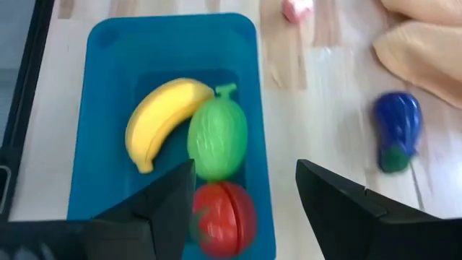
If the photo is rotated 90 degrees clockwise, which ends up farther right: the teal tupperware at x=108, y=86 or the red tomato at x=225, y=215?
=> the teal tupperware
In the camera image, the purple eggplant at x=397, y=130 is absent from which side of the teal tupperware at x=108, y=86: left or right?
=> left
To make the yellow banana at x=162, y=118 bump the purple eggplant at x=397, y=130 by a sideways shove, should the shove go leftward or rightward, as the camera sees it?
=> rightward
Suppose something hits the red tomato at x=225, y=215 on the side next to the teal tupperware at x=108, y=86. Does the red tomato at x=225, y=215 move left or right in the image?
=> right
